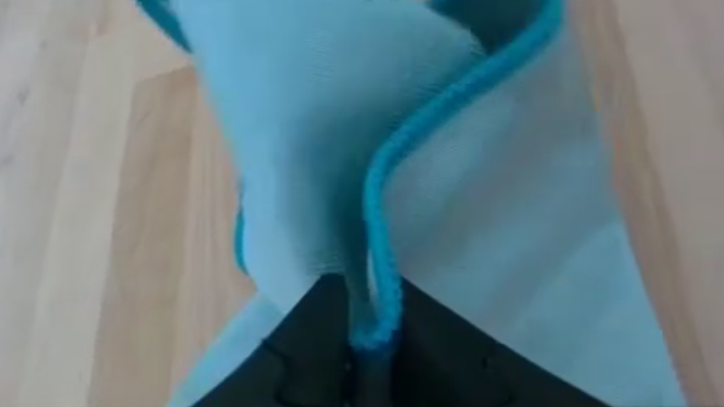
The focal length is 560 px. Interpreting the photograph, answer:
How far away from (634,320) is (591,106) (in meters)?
0.085

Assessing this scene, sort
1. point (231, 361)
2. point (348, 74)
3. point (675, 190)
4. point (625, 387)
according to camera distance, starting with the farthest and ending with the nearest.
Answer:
point (231, 361), point (675, 190), point (625, 387), point (348, 74)

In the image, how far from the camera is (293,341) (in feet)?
0.244

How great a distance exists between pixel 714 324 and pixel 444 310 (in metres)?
0.148

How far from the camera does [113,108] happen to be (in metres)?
0.329

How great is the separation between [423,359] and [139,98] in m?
0.299

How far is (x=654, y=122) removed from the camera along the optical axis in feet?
0.735

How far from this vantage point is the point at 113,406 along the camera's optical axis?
0.815 feet

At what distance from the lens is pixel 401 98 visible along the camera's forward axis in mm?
115

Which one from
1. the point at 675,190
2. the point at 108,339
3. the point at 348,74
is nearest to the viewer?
the point at 348,74

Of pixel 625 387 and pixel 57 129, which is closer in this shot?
pixel 625 387

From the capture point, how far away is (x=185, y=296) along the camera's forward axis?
25.9 cm

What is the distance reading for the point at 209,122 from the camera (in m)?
0.298

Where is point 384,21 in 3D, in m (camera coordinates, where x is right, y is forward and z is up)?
(0.004, 0.109, 0.036)

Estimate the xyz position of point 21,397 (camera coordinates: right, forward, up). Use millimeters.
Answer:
(-175, 267, -100)

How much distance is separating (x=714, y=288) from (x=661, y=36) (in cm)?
10.5

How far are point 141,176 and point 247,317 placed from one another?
11.4cm

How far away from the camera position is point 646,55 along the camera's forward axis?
0.235 m

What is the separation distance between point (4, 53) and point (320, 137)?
1.303 feet

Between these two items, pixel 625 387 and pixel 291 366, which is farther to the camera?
pixel 625 387

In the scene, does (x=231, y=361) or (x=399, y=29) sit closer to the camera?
(x=399, y=29)

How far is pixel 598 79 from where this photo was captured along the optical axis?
0.779ft

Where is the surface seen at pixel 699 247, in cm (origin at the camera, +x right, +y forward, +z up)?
(11.6, 20.2, -1.5)
